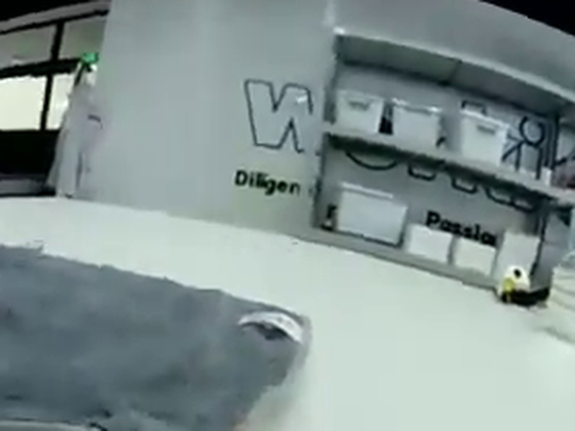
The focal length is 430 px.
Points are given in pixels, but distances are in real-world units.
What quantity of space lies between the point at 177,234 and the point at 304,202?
208.9cm

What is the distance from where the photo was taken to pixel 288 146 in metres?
2.89

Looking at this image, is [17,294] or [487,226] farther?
[487,226]

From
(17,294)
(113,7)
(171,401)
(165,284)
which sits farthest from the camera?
(113,7)

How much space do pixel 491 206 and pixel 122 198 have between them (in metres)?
2.54

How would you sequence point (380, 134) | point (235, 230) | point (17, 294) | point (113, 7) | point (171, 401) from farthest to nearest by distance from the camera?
point (113, 7)
point (380, 134)
point (235, 230)
point (17, 294)
point (171, 401)

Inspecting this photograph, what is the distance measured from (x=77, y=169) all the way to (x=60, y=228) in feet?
7.58

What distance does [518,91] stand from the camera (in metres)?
2.27

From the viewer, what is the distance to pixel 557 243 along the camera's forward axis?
8.184ft

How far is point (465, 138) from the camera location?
210.4 centimetres

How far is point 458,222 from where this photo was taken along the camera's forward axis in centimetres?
269.5

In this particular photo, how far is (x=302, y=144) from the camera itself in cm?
287.5

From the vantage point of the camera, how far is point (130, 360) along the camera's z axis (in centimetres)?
21.4

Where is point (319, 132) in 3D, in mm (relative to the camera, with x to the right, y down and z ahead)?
(177, -442, 2276)

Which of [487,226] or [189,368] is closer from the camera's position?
[189,368]

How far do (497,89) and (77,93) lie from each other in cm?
271.4

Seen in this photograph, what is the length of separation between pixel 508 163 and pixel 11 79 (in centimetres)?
456.6

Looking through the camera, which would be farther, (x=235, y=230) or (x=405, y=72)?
(x=405, y=72)

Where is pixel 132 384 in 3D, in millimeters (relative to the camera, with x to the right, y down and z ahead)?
(-73, 79, 184)

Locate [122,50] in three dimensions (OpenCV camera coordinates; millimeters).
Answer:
(-1120, -1286, 2901)

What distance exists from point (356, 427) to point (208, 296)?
0.21 m

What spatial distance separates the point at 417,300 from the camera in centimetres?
64.7

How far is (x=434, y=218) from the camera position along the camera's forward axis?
272.7 centimetres
